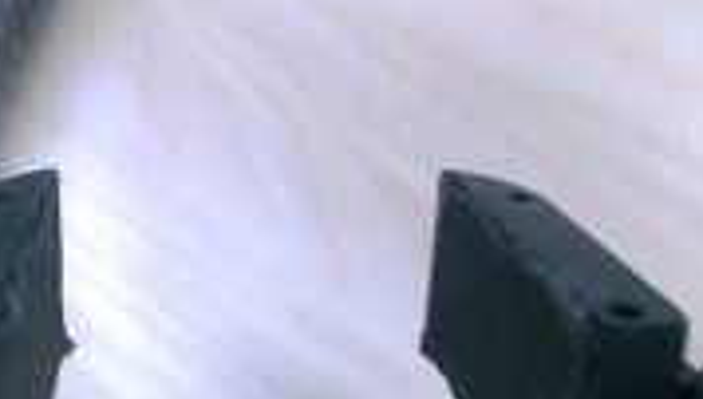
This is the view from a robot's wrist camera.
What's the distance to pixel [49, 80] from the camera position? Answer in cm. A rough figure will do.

Estimated at 16 cm.

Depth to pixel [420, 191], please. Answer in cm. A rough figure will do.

16 cm, roughly.

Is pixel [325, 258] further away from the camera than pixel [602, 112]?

Nope

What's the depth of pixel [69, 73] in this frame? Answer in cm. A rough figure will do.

Roughly 16 cm from the viewpoint.

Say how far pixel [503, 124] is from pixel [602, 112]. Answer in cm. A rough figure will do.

Just about 2 cm.

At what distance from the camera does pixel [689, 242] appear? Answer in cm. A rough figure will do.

Around 17 cm.

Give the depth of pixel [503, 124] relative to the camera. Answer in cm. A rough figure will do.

Estimated at 17 cm.

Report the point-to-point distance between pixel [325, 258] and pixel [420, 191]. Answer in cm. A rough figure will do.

roughly 2 cm

